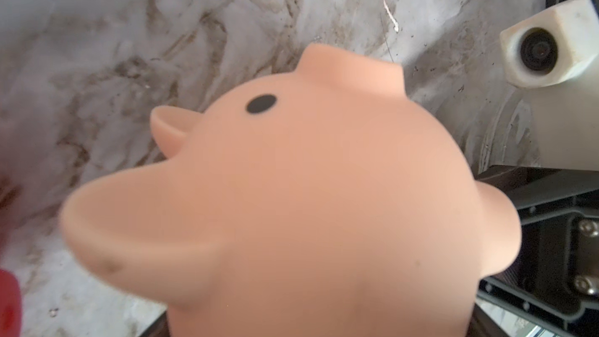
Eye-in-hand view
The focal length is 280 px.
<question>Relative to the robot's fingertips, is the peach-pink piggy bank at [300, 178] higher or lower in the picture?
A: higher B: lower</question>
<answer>A</answer>
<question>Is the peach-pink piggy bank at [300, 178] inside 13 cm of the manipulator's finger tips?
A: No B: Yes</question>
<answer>B</answer>
